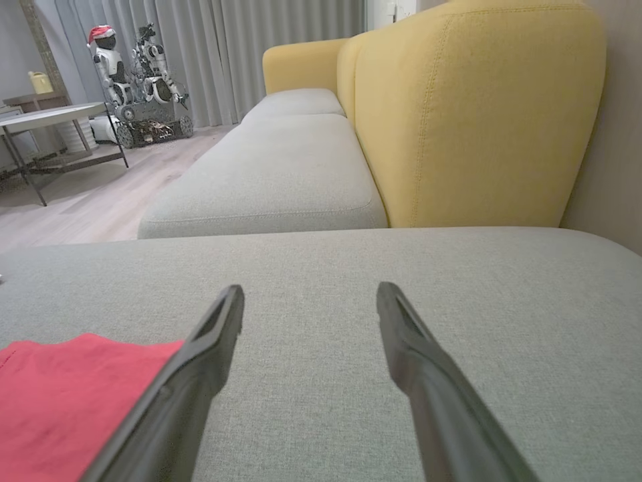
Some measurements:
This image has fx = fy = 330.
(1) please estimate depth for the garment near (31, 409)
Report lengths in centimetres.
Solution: 22.5 cm.
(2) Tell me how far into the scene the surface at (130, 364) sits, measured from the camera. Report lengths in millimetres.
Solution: 245 mm.
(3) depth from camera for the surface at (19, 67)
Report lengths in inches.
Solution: 109.5 in.
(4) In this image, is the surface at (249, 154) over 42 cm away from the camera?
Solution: Yes.
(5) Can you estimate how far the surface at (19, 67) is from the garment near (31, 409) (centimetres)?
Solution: 390.3 cm.
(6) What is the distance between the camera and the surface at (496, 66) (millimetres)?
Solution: 524 mm.
